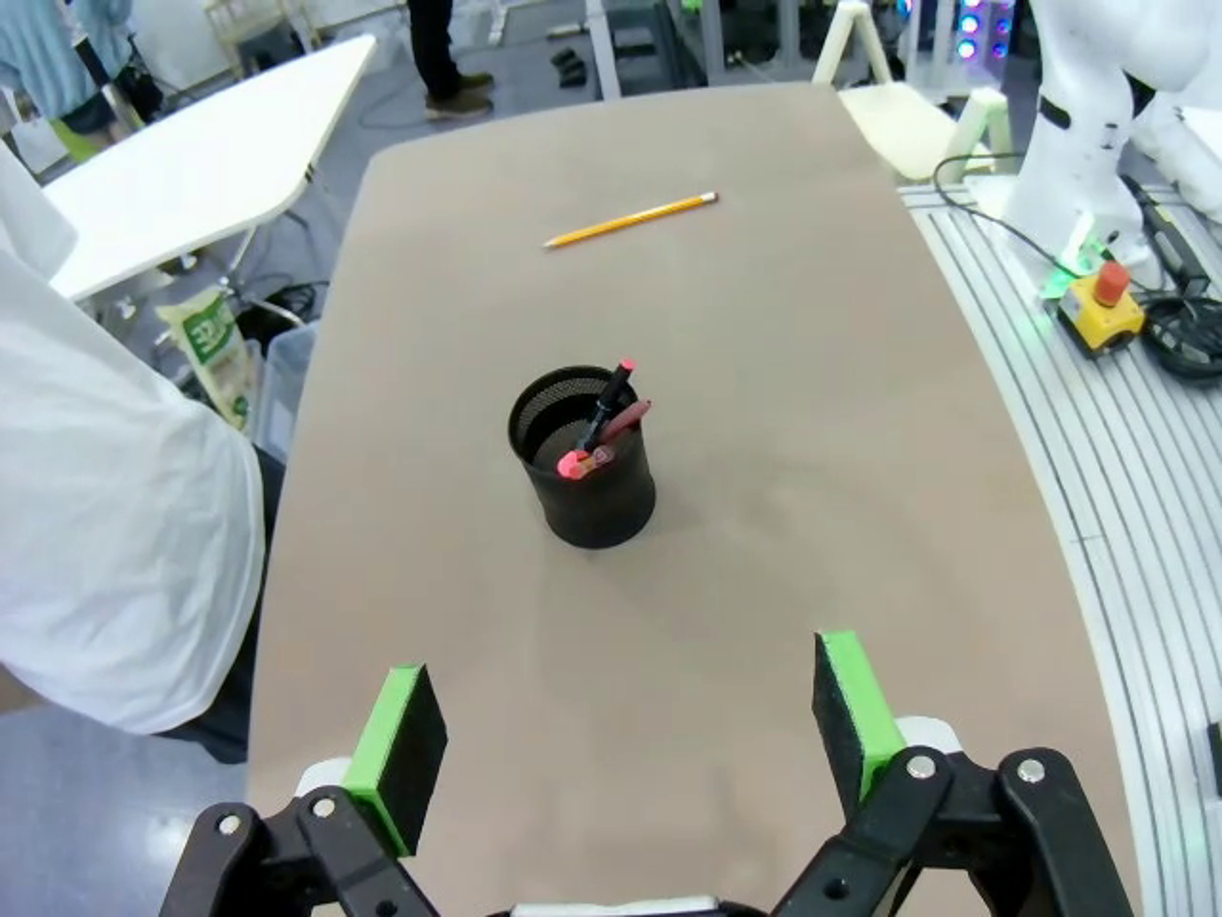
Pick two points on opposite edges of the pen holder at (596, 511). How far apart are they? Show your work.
Actual size ≈ 12.4 cm
Opposite edges: (547, 375), (624, 541)
Size in the image = √((624 − 547)² + (541 − 375)²) = 183 px
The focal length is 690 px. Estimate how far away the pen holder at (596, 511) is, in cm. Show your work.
Depth = focal length × actual size ÷ size in the image = 690 × 12.4 ÷ 183 = 46.8 cm
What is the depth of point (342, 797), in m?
0.097
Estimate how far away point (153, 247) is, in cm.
81.7
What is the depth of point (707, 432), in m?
0.518
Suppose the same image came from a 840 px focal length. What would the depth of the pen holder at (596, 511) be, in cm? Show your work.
Depth = focal length × actual size ÷ size in the image = 840 × 12.4 ÷ 183 = 56.9 cm
